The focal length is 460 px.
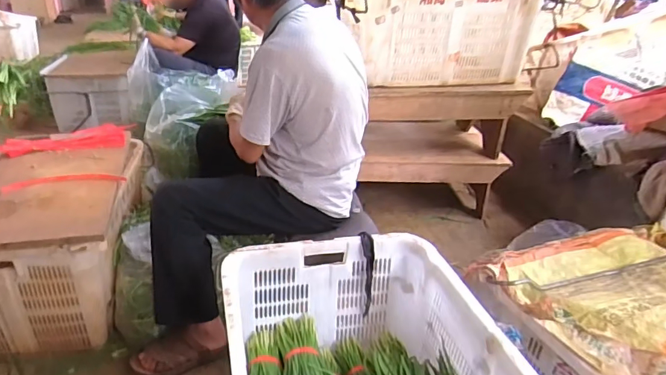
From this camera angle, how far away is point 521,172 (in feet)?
5.719

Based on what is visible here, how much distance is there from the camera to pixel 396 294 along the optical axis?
3.699 ft

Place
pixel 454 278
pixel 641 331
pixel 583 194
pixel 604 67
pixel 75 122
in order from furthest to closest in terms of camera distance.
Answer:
pixel 75 122
pixel 604 67
pixel 583 194
pixel 454 278
pixel 641 331

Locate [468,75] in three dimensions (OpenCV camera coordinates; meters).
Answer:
(0.465, -0.395, 1.679)

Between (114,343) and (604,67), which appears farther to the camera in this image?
(604,67)

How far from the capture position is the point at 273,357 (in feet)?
3.312

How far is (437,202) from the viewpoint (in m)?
1.859

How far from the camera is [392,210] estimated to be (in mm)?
1800

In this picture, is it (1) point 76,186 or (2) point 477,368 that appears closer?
(2) point 477,368

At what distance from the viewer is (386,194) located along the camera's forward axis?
1.868 metres

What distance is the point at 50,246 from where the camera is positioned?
0.928 metres

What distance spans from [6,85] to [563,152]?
1970mm

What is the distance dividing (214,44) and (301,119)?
63.88 inches

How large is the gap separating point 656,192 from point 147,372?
1.286m

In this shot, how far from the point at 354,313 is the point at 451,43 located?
0.936 m

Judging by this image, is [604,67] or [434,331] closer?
[434,331]

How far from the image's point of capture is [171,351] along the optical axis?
1114mm

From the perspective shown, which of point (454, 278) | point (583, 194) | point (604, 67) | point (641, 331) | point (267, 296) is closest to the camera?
point (641, 331)

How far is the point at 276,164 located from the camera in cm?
115.7

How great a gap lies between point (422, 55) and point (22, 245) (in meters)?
1.570

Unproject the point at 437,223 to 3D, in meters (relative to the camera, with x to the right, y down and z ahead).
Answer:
(0.372, 0.129, 1.735)

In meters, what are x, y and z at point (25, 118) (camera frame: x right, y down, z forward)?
(-1.741, -0.391, 2.387)

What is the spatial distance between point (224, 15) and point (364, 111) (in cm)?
159.5
